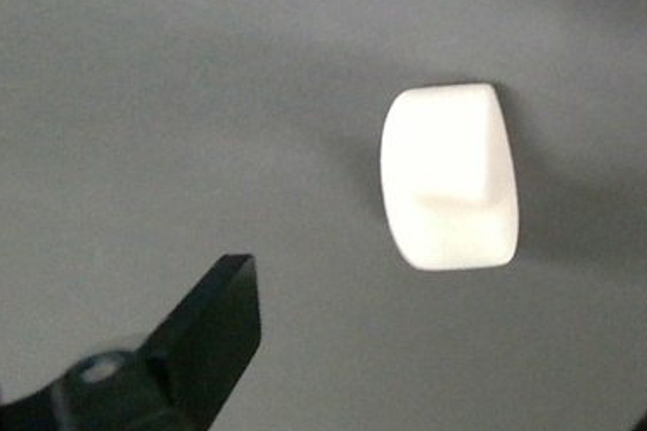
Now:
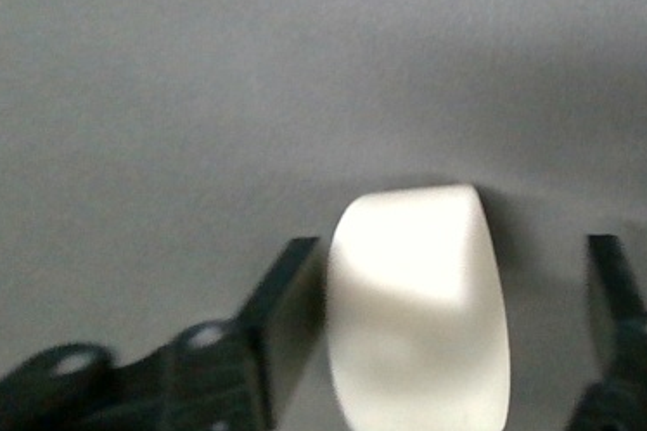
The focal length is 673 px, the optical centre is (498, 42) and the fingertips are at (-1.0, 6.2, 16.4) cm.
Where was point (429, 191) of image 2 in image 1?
[456, 88]
